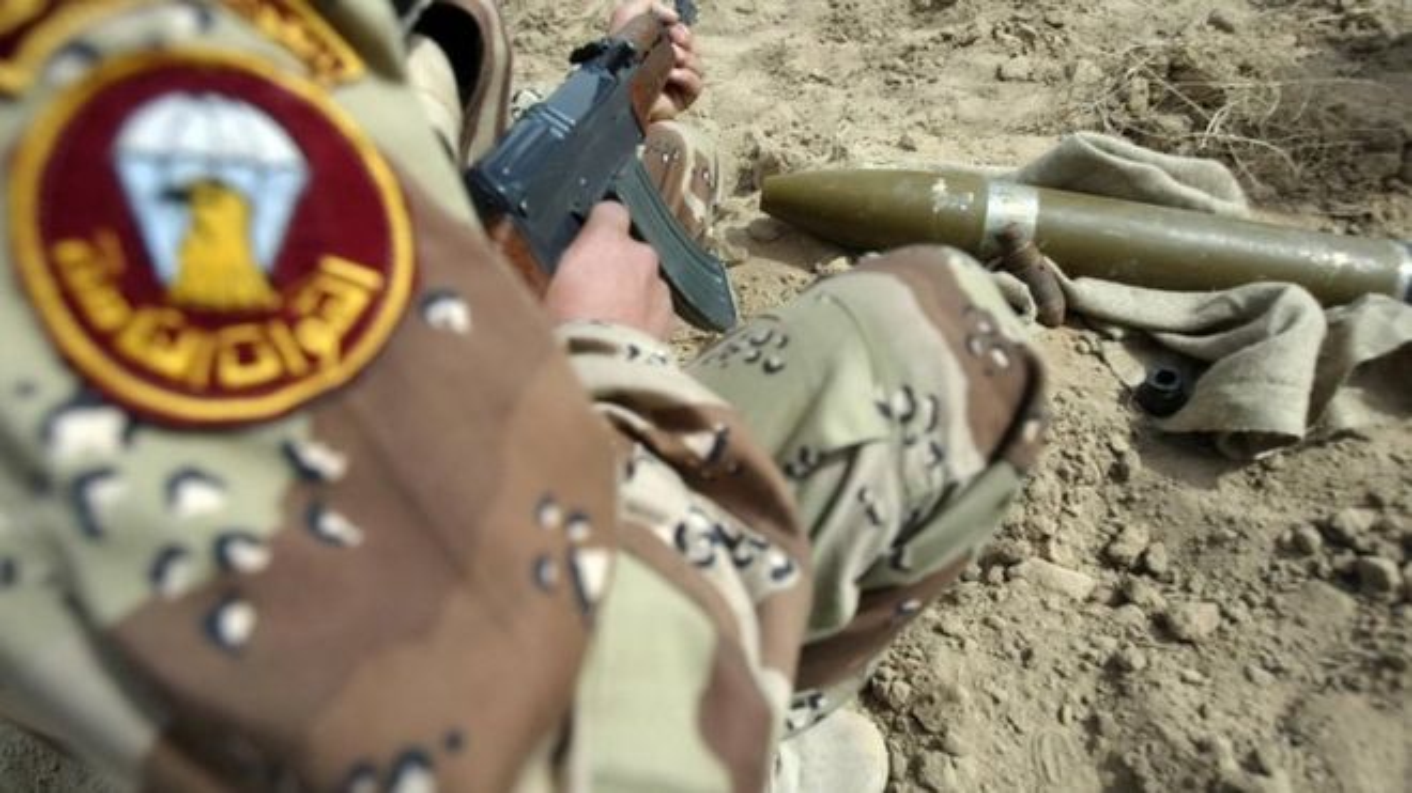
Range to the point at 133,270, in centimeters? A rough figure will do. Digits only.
34

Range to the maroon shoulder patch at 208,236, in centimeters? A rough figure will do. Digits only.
34

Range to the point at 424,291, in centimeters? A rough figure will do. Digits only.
37

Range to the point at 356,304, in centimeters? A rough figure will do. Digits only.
36

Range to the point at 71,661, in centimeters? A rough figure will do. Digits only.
35

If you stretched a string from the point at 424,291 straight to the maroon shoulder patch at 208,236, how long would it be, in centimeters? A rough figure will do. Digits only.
5

